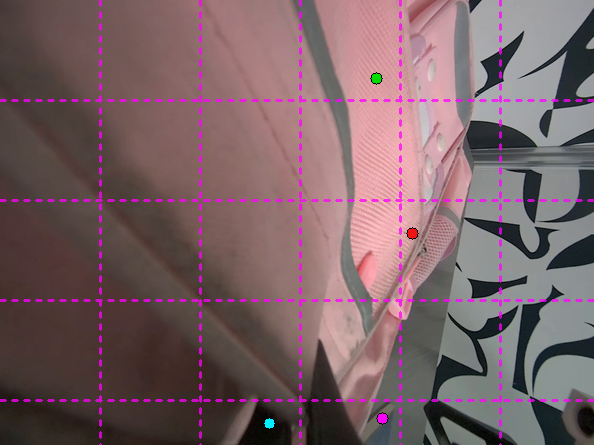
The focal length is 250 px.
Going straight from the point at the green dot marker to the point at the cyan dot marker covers 4.6 inches.
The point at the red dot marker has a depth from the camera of 7.0 inches.
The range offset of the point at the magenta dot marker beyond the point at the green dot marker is 9.4 inches.
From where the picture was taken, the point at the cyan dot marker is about 2.4 inches away.
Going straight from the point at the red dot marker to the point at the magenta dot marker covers 11.4 inches.
